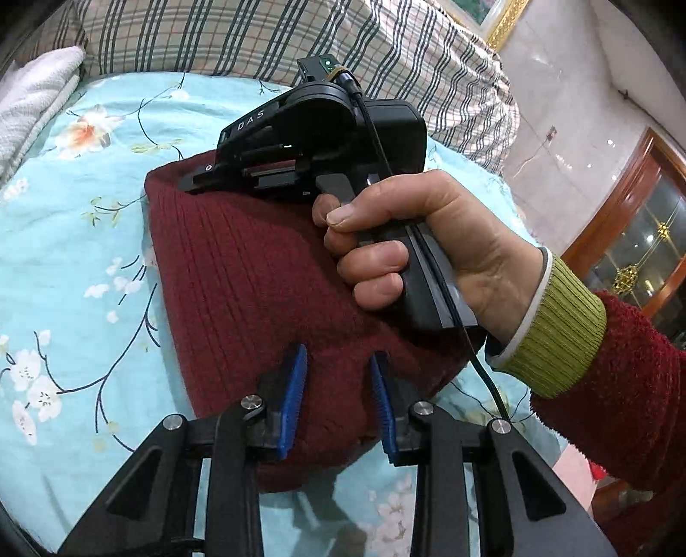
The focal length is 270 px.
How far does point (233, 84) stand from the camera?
0.330 m

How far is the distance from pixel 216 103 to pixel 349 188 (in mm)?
314

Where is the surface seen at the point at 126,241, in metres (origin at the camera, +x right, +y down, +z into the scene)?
(-0.157, -0.029, 0.144)

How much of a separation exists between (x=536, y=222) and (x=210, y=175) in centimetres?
196.6

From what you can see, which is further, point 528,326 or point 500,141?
point 500,141

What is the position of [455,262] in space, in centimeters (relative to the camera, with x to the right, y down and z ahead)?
(5.9, -0.9, 13.1)

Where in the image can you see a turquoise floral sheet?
(63,256)

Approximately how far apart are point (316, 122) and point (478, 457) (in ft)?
0.544

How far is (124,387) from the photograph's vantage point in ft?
0.309

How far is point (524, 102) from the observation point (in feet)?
2.632

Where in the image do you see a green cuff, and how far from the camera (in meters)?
[558, 330], 0.105 meters

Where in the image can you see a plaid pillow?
[278, 38]

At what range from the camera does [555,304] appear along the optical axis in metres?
0.106

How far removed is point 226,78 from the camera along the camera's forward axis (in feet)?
1.073

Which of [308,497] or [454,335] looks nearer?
[308,497]

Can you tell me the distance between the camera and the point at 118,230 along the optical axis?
0.145 metres

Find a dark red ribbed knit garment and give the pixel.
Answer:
[256, 279]

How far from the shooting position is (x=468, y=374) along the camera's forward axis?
0.219m

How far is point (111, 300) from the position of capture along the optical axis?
117mm

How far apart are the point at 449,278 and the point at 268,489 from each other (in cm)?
13.9

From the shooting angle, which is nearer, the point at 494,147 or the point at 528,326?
the point at 528,326
